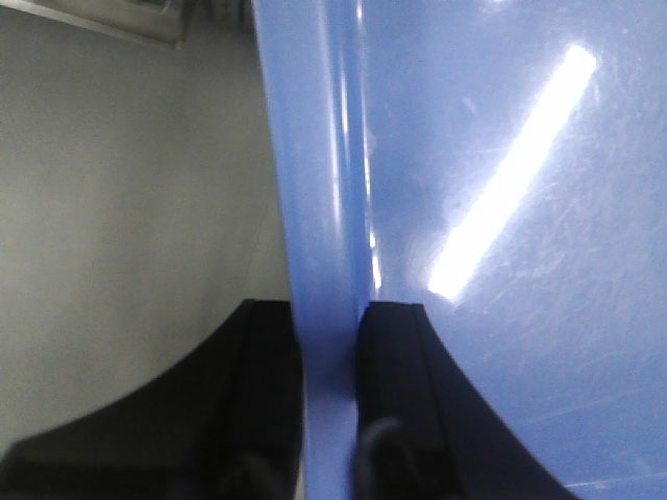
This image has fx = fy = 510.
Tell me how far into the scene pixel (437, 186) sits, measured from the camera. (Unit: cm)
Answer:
14.5 centimeters.
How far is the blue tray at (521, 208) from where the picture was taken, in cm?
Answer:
14.9 centimeters.
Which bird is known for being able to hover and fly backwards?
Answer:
The hummingbird
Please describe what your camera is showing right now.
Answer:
My two black gripper fingers are on either side of the rim of a shiny blue plastic container. The container fills the right side of the view and has a bright streak of light reflected in it. On the left is a plain grey surface, with part of something metallic at the top edge.
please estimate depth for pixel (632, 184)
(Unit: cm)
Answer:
15.0 centimeters.
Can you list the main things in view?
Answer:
Blue plastic container, black gripper fingers, grey surface, metallic piece
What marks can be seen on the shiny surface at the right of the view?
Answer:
Fine scratches and scuffs
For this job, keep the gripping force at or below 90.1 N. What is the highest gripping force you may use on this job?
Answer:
The gripping force may go no higher than 90.1 N.
